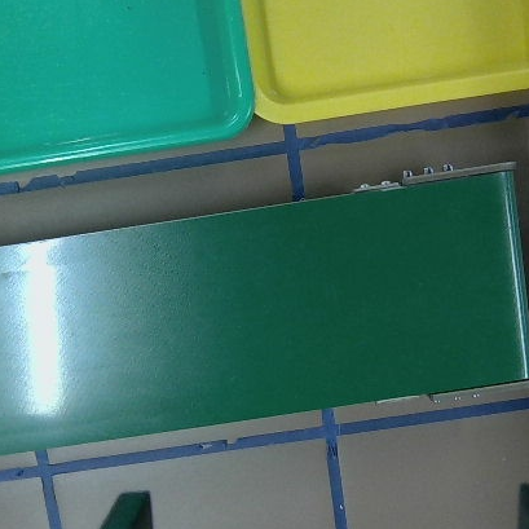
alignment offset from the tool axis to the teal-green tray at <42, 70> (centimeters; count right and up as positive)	(-20.5, +19.0)
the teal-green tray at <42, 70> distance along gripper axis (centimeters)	33.3
